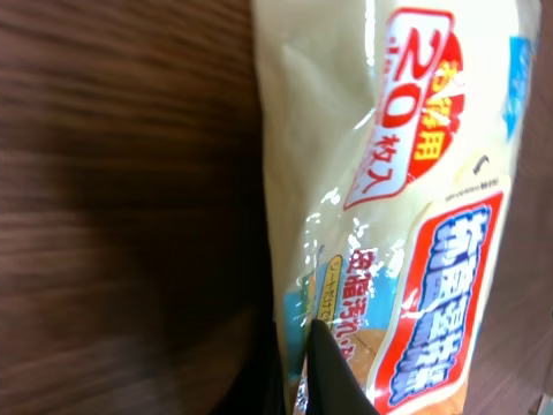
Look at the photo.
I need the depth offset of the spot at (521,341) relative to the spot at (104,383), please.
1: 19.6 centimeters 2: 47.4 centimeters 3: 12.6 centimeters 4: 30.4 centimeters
4
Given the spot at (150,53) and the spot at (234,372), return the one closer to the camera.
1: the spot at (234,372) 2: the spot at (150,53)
2
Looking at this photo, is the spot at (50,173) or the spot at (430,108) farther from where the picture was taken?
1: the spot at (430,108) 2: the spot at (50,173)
1
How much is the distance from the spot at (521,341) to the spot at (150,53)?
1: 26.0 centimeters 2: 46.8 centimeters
2
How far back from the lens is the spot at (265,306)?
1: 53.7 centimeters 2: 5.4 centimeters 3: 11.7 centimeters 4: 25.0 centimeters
3
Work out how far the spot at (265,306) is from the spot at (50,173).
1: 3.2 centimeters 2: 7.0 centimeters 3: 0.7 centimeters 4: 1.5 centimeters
2
